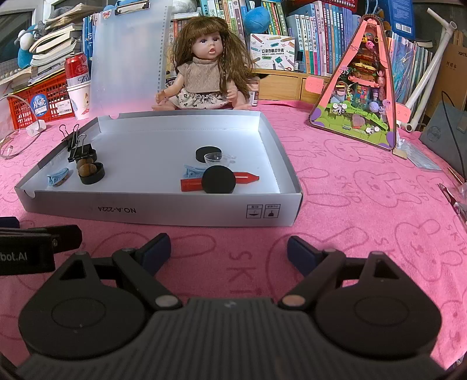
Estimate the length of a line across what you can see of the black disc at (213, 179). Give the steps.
Actual span ~ 3.3 cm
Opposite edges: (201, 179), (235, 179)
Span in the image = 235 - 201 = 34 px
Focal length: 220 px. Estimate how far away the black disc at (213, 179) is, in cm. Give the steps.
Depth = focal length * actual span / span in the image = 220 * 3.3 / 34 = 21.4 cm
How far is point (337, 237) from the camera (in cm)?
17.1
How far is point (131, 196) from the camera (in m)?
0.158
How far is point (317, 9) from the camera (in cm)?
40.9
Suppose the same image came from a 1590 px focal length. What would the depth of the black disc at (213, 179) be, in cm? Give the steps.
Depth = focal length * actual span / span in the image = 1590 * 3.3 / 34 = 154.3 cm
